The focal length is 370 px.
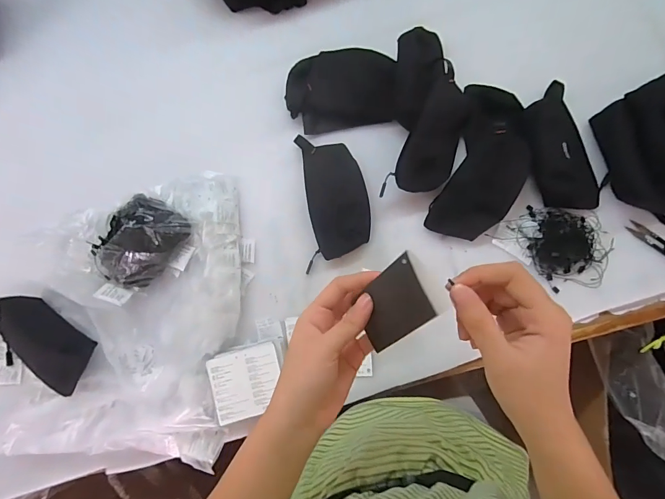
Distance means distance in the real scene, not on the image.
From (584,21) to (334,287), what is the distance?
74.6 cm

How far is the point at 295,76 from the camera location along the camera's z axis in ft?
2.039

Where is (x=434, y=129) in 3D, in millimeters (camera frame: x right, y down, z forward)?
(158, -187, 576)

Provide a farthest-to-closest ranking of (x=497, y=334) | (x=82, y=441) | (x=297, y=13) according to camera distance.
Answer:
(x=297, y=13), (x=82, y=441), (x=497, y=334)

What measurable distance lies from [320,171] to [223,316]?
0.903 feet

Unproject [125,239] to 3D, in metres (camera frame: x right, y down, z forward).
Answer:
(-0.305, -0.015, 0.548)

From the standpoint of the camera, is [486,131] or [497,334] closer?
[497,334]

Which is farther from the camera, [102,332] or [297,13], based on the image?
[297,13]

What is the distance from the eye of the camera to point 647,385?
2.206ft

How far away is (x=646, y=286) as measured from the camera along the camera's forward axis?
58.2 centimetres

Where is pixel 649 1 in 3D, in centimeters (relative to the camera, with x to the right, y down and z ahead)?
(55.3, -43.2, 64.8)

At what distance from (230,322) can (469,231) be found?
401 millimetres

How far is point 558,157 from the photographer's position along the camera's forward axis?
1.895 ft

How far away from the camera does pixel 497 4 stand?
709mm

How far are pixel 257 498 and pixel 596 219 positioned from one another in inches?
23.46

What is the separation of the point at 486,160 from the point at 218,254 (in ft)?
1.453

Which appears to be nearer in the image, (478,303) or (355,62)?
(478,303)

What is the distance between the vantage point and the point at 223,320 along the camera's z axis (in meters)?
0.570

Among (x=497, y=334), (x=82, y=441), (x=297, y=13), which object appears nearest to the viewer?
(x=497, y=334)

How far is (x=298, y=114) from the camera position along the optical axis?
0.643 meters

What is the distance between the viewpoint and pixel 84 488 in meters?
1.014

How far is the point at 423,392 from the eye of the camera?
680mm

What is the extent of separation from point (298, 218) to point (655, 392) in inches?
28.03
